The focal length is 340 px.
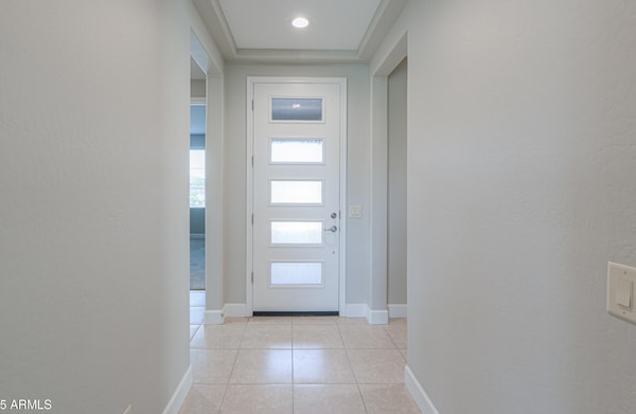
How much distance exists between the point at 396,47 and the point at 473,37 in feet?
4.08

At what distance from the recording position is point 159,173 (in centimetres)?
169

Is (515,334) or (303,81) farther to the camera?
(303,81)

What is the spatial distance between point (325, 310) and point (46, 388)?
9.02ft

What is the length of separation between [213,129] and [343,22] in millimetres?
1482

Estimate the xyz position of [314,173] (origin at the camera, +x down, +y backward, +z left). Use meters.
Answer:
(-0.34, -3.44, 0.04)

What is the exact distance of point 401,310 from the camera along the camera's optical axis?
3.50 m

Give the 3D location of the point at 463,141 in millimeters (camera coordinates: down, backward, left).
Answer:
(-291, -1508, -645)

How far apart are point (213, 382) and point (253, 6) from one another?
262 cm

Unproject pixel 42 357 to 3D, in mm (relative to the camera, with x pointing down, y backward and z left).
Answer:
(405, -919, 740)

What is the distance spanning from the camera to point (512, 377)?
45.8 inches

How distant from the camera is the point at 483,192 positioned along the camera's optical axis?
135 centimetres

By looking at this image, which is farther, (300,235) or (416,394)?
(300,235)

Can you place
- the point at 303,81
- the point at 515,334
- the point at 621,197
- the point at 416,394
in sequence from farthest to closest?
the point at 303,81
the point at 416,394
the point at 515,334
the point at 621,197

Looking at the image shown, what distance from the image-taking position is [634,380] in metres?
0.76

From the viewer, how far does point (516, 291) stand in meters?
1.14

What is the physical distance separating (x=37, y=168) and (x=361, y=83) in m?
3.02

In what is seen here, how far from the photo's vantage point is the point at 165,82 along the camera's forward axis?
68.9 inches

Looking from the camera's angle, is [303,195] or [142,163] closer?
[142,163]

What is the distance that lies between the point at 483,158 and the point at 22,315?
155 centimetres

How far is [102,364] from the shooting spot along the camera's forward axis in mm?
1193

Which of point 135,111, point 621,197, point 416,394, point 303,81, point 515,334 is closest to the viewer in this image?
point 621,197

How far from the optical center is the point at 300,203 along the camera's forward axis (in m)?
3.46
